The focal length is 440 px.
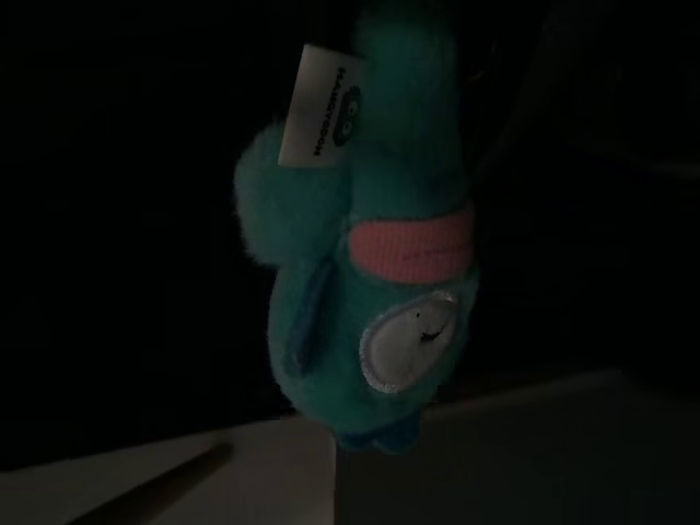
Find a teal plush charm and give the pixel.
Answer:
[368, 251]

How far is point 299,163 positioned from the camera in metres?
0.08

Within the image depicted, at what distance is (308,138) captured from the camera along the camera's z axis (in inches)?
3.02

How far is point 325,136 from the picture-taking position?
0.257 feet

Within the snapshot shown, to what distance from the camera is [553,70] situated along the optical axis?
3.34 inches

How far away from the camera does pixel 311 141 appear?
0.08 meters
